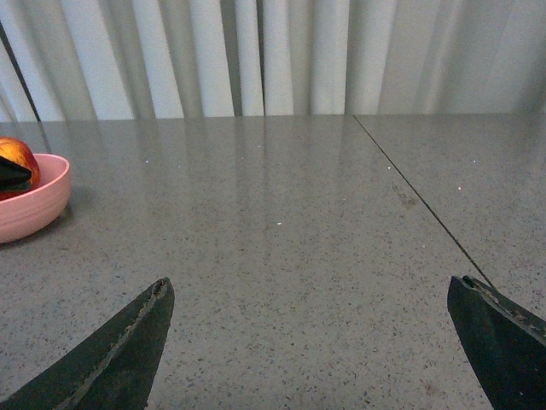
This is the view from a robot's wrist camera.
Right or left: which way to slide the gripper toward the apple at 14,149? left
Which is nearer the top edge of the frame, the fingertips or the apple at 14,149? the apple at 14,149
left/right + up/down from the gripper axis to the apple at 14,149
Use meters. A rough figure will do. left 0.28 meters, down 0.05 meters
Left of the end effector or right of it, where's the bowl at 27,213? left
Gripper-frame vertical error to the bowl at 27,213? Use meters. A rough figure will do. down 0.09 meters
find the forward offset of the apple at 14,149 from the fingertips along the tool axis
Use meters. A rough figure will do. 0.25 meters
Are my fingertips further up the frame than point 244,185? no
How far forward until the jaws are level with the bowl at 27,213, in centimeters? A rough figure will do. 19 centimeters
